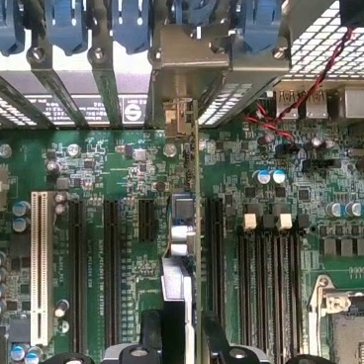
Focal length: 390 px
So how far away from us is point (236, 286) in this picture? [cm] 24.0 centimetres
What's the depth of point (256, 58) in this frame? [cm] 13.3 centimetres
What is the direct line distance between the motherboard located at (346, 178) and point (236, 286)? [cm] 9.6 centimetres
depth from camera for the motherboard located at (346, 178)
[cm] 25.2 centimetres
